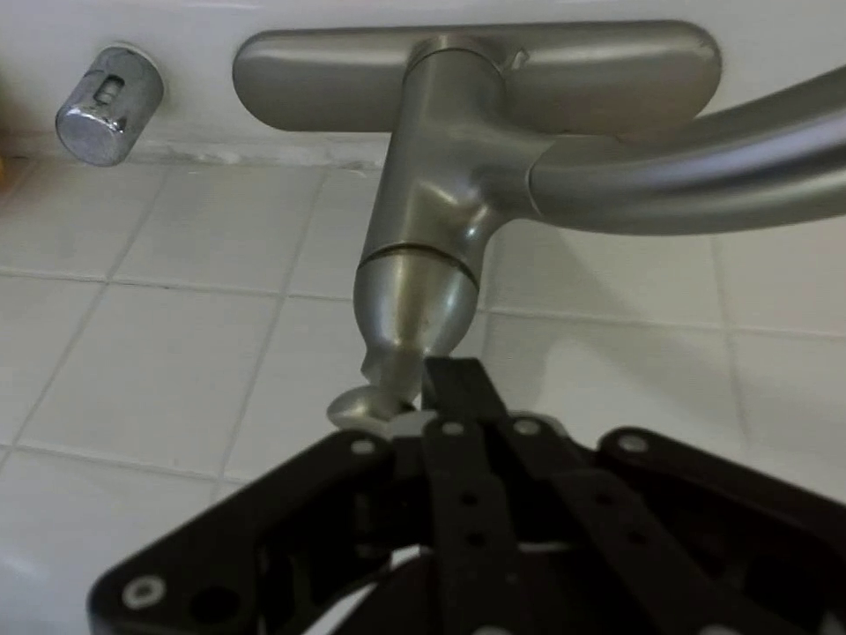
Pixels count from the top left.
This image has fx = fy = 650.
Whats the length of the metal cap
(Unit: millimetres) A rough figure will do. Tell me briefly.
My estimate is 75 mm.
